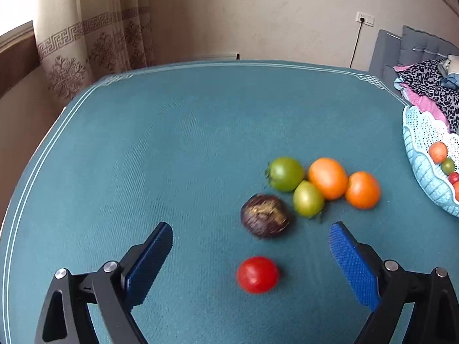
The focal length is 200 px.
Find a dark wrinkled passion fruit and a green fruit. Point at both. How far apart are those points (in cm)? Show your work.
Dark wrinkled passion fruit: pixel (264, 214), depth ≈ 15.5 cm
Green fruit: pixel (284, 173), depth ≈ 17.8 cm
Difference in the image plane ≈ 3.7 cm
Depth difference = 17.8 - 15.5 = 2.3 cm
Straight-line distance = √(difference in the image plane² + depth difference²) = √(3.7² + 2.3²) = 4.4 cm
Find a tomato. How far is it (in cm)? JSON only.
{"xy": [257, 274], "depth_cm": 12.5}
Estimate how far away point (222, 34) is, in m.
1.127
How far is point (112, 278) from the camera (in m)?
0.056
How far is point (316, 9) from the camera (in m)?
1.025
